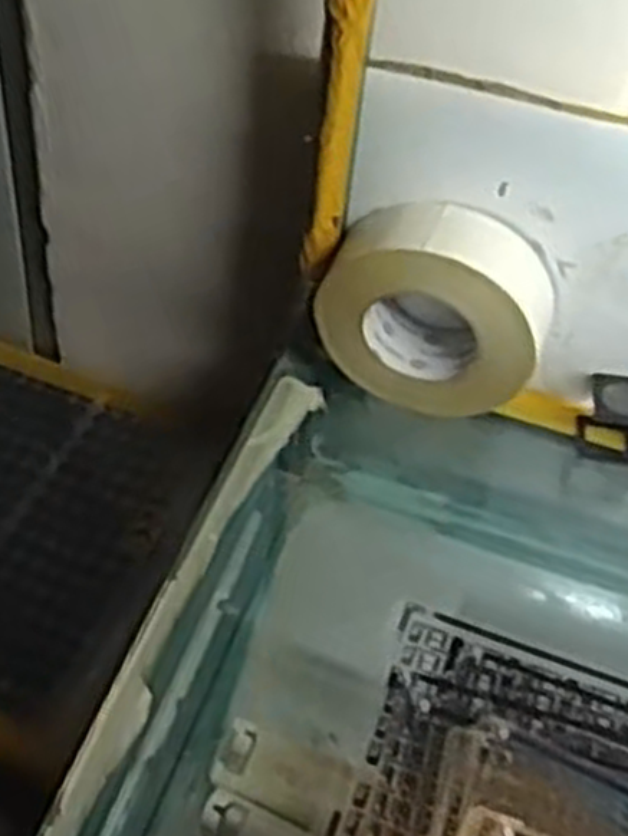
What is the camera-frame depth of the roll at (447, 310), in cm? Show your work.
Opposite edges: (311, 310), (554, 310)
True span across the view: about 16.3 cm
Span in the image = 554 - 311 = 243 px
Focal length: about 1150 px
Distance from the camera = focal length * true span / span in the image = 1150 * 16.3 / 243 = 77.1 cm
